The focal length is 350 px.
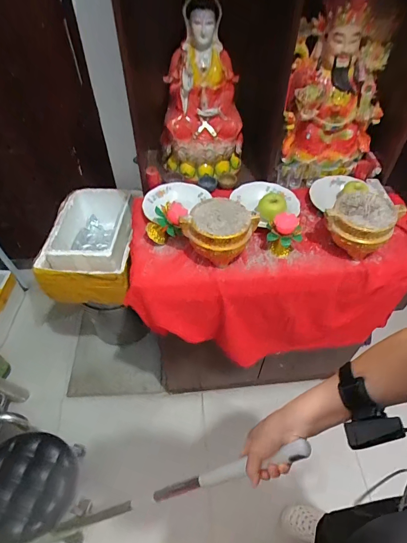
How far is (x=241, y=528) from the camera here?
1129mm

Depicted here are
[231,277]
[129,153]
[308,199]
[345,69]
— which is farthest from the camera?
[129,153]

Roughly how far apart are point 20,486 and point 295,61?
1.595m

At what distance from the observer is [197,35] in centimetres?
104.1

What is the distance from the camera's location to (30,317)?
1809mm

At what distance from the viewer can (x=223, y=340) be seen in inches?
38.96

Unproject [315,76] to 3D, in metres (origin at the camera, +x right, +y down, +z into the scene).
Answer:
(0.337, -0.576, 1.091)

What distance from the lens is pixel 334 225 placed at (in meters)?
0.854

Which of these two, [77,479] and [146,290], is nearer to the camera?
[146,290]

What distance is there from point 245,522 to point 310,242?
1003 millimetres

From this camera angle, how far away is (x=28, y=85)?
135.8cm

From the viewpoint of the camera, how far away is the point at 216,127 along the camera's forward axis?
109.5cm

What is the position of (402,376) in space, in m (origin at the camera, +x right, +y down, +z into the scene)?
(0.246, 0.130, 0.407)

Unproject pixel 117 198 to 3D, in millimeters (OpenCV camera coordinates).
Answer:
(-320, -265, 1329)

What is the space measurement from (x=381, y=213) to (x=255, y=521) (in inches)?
43.25

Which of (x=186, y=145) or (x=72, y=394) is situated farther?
(x=72, y=394)

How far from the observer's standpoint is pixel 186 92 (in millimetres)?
1033

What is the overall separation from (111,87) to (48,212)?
849mm

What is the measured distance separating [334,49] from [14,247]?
172.5 cm

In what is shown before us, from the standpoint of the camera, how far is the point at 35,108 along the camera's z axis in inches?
56.71

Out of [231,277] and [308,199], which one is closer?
[231,277]

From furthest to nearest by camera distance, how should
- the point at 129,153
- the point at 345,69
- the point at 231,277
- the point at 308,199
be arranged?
the point at 129,153 > the point at 345,69 > the point at 308,199 > the point at 231,277

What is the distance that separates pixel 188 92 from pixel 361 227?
0.613m
